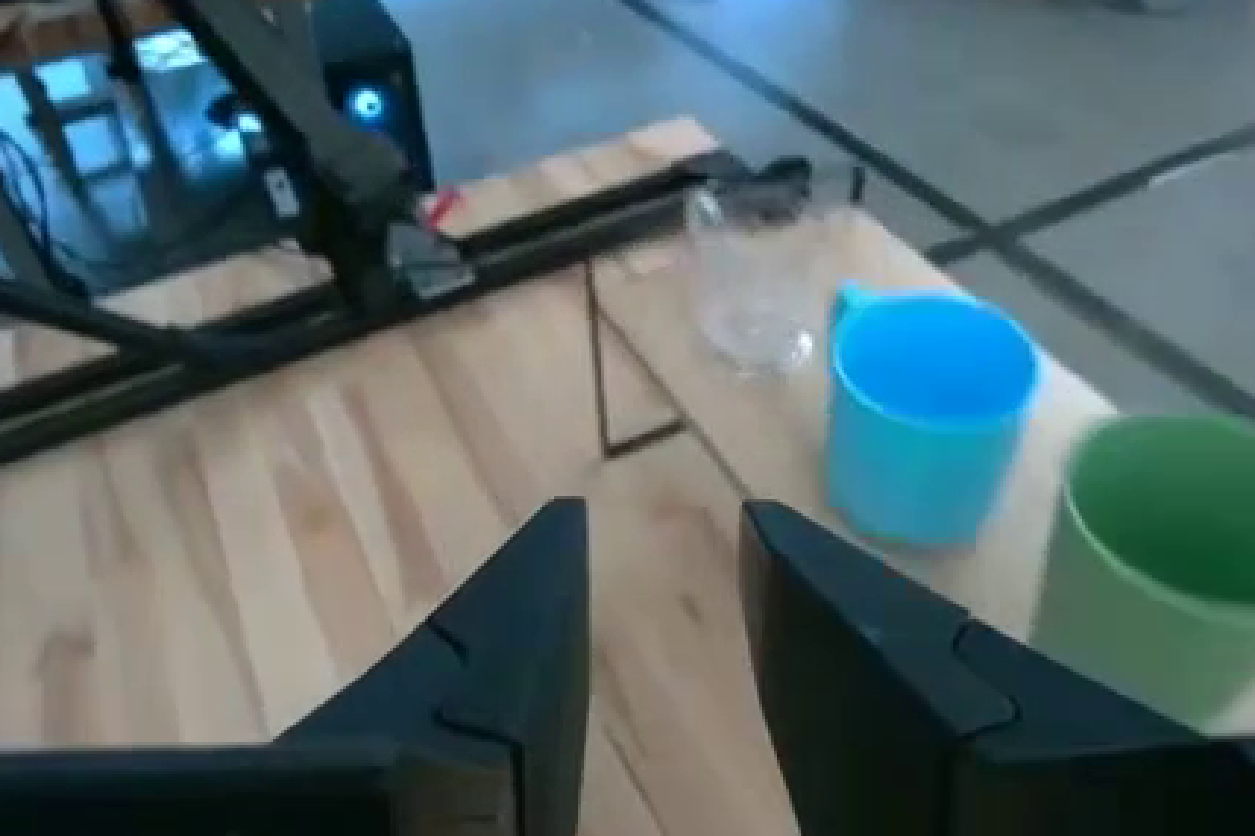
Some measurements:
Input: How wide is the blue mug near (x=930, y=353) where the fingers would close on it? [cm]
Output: 7.4 cm
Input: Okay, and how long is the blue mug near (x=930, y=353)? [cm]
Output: 11.0 cm
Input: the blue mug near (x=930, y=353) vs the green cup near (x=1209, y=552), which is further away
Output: the blue mug
